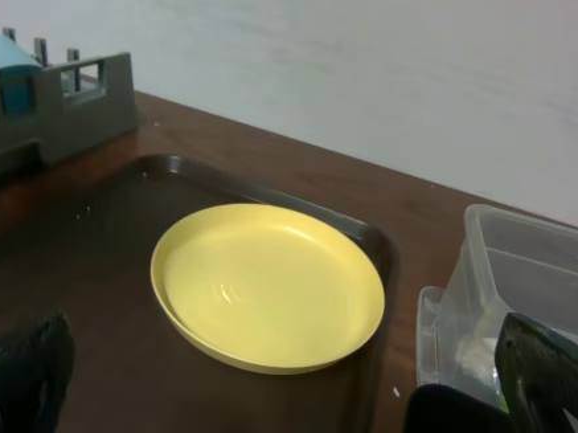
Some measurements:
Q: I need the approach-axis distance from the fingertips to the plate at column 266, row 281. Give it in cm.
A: 22 centimeters
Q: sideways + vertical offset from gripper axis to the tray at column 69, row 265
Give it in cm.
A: 17 centimeters to the left / 12 centimeters down
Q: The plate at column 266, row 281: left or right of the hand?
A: left
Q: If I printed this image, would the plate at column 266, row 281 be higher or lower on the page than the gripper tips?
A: higher
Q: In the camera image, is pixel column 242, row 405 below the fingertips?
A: yes
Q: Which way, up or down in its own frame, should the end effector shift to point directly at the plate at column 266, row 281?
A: down
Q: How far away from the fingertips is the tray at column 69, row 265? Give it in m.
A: 0.29 meters
